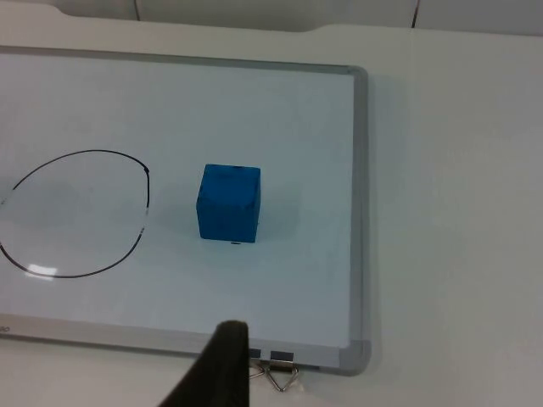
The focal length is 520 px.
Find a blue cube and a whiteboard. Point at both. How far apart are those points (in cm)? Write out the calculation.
Blue cube: at (229, 197), depth ≈ 43.1 cm
Whiteboard: at (110, 136), depth ≈ 56.0 cm
Gap in the image plane ≈ 15.5 cm
Depth gap = 56.0 − 43.1 = 12.9 cm
Straight-line distance = √(gap in the image plane² + depth gap²) = √(15.5² + 12.9²) = 20.2 cm
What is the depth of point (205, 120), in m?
0.574
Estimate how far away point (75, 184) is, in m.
0.514
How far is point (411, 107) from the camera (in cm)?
59.8
